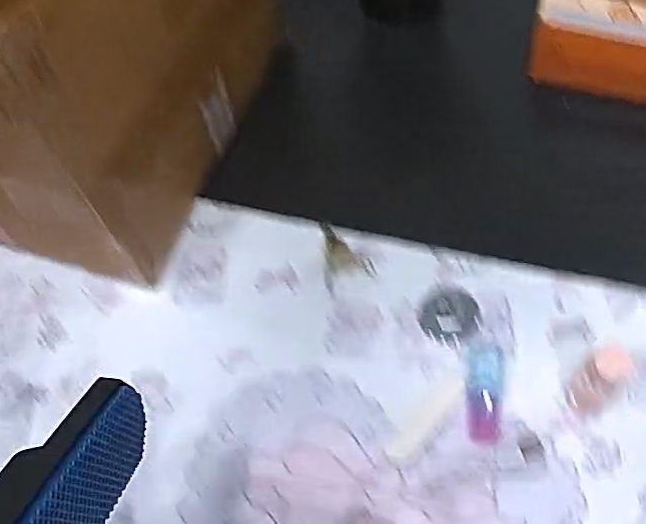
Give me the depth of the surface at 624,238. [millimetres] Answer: The surface at 624,238 sits about 385 millimetres away.
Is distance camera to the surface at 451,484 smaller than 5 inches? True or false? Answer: False.
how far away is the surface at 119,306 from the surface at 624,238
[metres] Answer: Around 0.353 metres, point to point.
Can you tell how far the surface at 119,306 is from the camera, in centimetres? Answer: 41.9 centimetres from the camera.
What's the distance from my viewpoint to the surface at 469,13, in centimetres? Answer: The surface at 469,13 sits about 52.4 centimetres away.
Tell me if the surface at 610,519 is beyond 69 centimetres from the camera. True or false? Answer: False.
